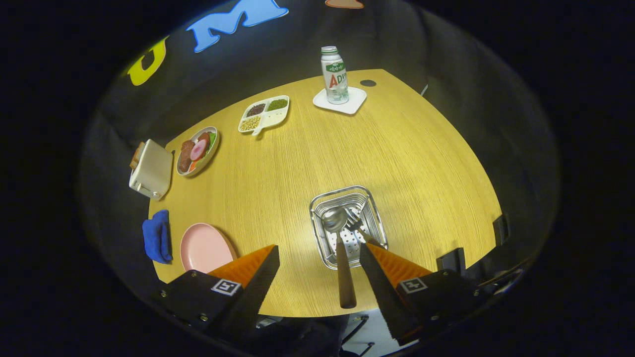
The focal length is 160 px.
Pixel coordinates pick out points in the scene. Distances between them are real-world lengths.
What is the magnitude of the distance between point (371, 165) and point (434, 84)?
572 mm

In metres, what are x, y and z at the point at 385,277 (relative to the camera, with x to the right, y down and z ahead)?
(0.042, 0.072, 0.080)

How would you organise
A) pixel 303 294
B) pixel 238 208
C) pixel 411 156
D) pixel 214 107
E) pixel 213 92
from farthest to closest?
1. pixel 214 107
2. pixel 213 92
3. pixel 238 208
4. pixel 411 156
5. pixel 303 294

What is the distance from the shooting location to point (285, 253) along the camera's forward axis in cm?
25.5

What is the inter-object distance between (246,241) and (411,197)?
329 mm

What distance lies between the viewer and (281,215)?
0.288 meters

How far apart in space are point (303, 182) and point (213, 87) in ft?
1.804

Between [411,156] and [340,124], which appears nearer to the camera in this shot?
[411,156]

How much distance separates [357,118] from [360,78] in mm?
262

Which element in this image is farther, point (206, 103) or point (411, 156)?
point (206, 103)

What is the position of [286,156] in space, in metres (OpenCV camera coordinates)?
(-0.079, -0.062, 0.345)

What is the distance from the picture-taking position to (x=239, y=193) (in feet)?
1.076

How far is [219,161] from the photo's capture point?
0.384 metres

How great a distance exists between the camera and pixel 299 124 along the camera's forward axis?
0.381 meters

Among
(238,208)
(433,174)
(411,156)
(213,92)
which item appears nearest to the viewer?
(433,174)

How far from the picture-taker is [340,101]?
36.8cm

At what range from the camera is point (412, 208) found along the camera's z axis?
24.1cm

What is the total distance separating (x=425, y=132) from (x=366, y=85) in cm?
26.9

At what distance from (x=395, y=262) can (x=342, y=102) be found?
16.17 inches

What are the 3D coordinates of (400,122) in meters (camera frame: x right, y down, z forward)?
(0.185, -0.159, 0.319)

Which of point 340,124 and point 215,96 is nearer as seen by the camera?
point 340,124

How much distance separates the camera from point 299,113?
0.403m

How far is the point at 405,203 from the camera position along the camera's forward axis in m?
0.249
